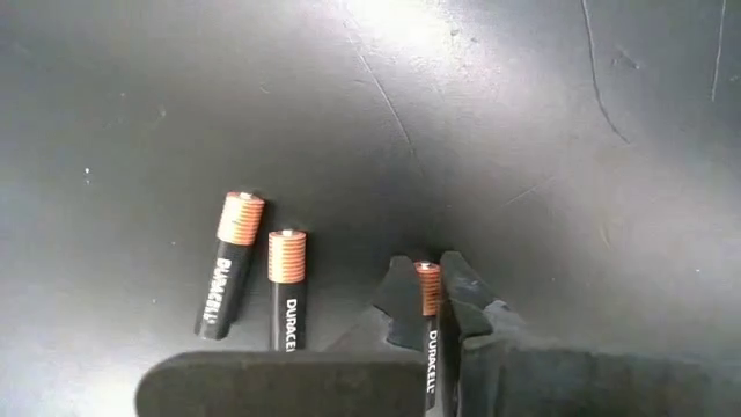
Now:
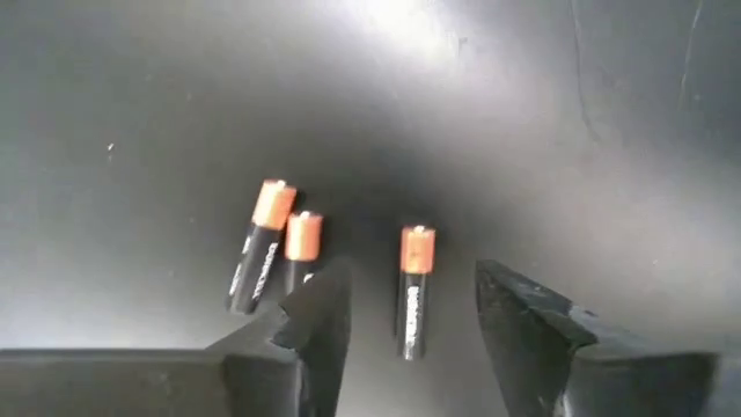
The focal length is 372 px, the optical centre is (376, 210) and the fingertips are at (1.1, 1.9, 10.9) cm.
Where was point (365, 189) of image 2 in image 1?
[351, 200]
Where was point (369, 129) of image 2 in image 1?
[355, 135]
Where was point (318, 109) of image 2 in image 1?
[297, 116]
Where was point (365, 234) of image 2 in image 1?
[355, 251]
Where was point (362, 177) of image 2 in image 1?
[348, 188]
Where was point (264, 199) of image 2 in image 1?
[228, 213]
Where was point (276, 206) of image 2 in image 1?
[242, 220]
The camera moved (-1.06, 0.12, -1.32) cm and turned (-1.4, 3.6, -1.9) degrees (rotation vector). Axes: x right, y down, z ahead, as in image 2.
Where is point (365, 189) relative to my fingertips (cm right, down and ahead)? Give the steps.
In image 1: (351, 200)
Lens distortion: small
Corrected for the turn = (351, 200) rotated by (1.4, -3.6, 1.9) degrees = (328, 190)
Disparity in x = 328 - 365 = -37 px
Pixels from centre = 328 - 376 = -48 px
Depth = (focal length · move right - pixels from centre · move ahead) / disparity = (372 · (-1.06) - (-48) · (-1.32)) / (-37) = (-394.32 - 63.36) / (-37) = -457.68 / (-37) = 12.4 cm
Right of the camera = (x - centre x) · depth / focal length = (365 - 376) · 12.4 / 372 = -0.4 cm
Down from the camera = (y - centre y) · depth / focal length = (189 - 210) · 12.4 / 372 = -0.7 cm
Offset = (right, down, depth) - fingertips = (-0.4, -0.7, 12.4) - (1.1, 1.9, 10.9) = (-1.5, -2.6, 1.5) cm
Between the fingers? no
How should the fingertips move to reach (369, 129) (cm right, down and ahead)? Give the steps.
In image 1: (355, 135)
Lens distortion: small
Corrected for the turn = (355, 135) rotated by (1.4, -3.6, 1.9) degrees = (334, 124)
Disparity in x = 334 - 369 = -35 px
Pixels from centre = 334 - 376 = -42 px
Depth = (focal length · move right - pixels from centre · move ahead) / disparity = (372 · (-1.06) - (-42) · (-1.32)) / (-35) = (-394.32 - 55.44) / (-35) = -449.76 / (-35) = 12.9 cm
Right of the camera = (x - centre x) · depth / focal length = (369 - 376) · 12.9 / 372 = -0.2 cm
Down from the camera = (y - centre y) · depth / focal length = (129 - 210) · 12.9 / 372 = -2.8 cm
Offset = (right, down, depth) - fingertips = (-0.2, -2.8, 12.9) - (1.1, 1.9, 10.9) = (-1.3, -4.7, 2.0) cm
Between the fingers? no
